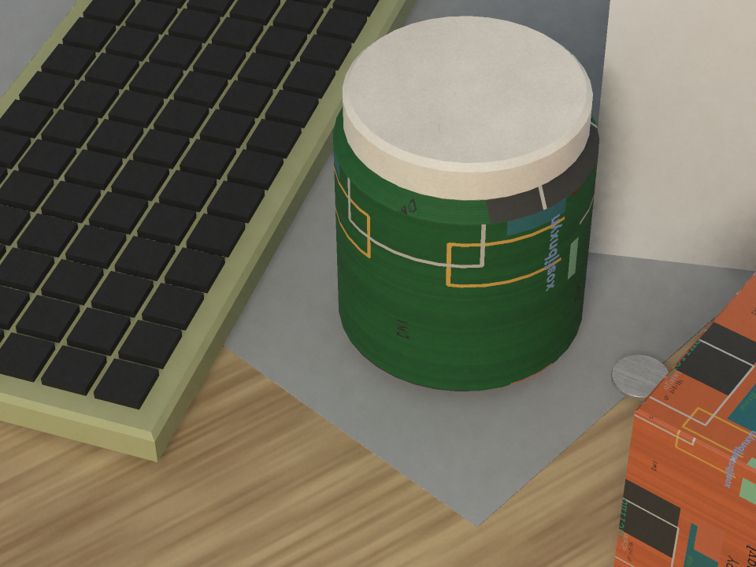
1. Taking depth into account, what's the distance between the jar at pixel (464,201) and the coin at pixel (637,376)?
104mm.
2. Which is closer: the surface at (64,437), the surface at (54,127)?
The surface at (64,437).
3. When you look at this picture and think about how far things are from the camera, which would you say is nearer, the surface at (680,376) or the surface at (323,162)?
The surface at (680,376).
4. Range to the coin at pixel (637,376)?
612mm.
